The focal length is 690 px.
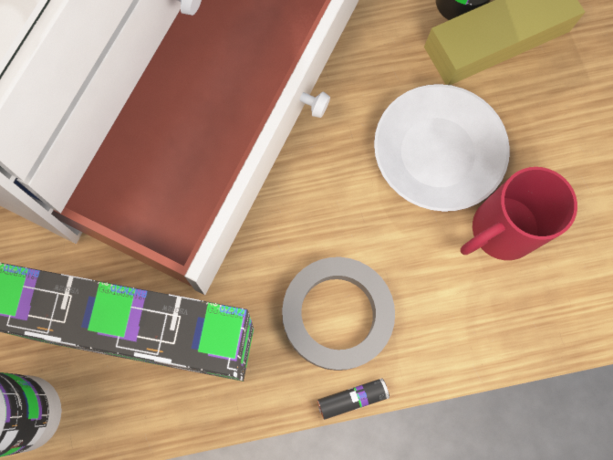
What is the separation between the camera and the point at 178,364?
558 millimetres

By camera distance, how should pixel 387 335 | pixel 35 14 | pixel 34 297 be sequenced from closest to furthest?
pixel 35 14, pixel 34 297, pixel 387 335

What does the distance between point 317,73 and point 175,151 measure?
0.180 meters

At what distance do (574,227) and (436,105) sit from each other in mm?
199

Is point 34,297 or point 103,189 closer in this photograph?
point 34,297

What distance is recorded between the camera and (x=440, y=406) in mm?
1615

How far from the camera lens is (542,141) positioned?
79.0cm

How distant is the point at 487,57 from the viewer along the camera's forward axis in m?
0.771

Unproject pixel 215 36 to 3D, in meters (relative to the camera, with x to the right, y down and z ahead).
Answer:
(-0.104, -0.222, 0.794)

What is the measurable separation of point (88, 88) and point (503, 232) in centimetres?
40.8

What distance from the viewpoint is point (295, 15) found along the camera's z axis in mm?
804

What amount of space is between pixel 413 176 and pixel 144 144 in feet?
0.980

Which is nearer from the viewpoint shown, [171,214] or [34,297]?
[34,297]

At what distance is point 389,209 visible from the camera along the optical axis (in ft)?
2.508

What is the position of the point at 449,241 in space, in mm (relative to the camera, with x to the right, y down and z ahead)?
(153, 12, 759)

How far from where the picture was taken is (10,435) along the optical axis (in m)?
0.572

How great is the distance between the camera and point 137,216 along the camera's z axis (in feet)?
2.427
